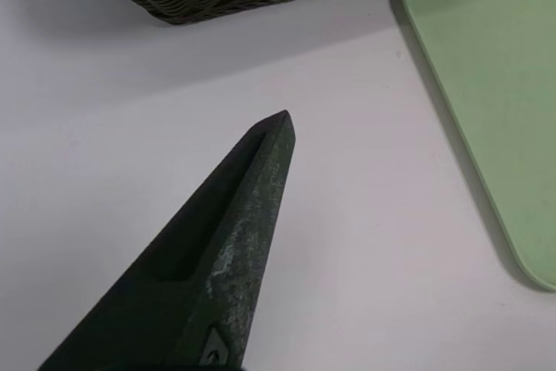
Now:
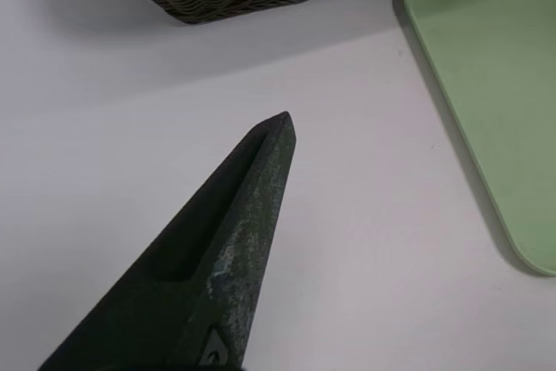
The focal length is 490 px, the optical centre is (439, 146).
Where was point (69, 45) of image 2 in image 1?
[48, 48]
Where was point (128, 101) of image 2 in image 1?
[111, 109]
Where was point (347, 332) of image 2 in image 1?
[344, 353]
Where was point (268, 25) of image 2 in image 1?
[259, 25]
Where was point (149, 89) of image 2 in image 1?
[133, 96]
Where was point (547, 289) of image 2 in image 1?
[552, 305]
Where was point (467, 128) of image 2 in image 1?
[468, 134]
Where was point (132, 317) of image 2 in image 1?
on the gripper
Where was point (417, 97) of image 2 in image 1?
[416, 101]
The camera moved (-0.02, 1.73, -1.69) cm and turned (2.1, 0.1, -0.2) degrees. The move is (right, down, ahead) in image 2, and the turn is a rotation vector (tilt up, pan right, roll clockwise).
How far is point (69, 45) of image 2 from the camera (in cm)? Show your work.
In image 1: (48, 48)
Lens distortion: small
Without the rotation = (48, 48) rotated by (-2.1, -0.1, 0.2) degrees = (50, 65)
Disparity in y = 65 - 45 = 20 px
Pixels from centre = 65 - 146 = -81 px
Depth = (focal length · move down - pixels from centre · move ahead) / disparity = (490 · 1.73 - (-81) · (-1.69)) / 20 = (847.7 - 136.89) / 20 = 710.81 / 20 = 35.5 cm
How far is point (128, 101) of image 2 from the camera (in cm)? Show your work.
In image 1: (111, 109)
Lens distortion: small
Without the rotation = (111, 109) rotated by (-2.1, -0.1, 0.2) degrees = (111, 126)
Disparity in y = 126 - 101 = 25 px
Pixels from centre = 126 - 146 = -20 px
Depth = (focal length · move down - pixels from centre · move ahead) / disparity = (490 · 1.73 - (-20) · (-1.69)) / 25 = (847.7 - 33.8) / 25 = 813.9 / 25 = 32.6 cm
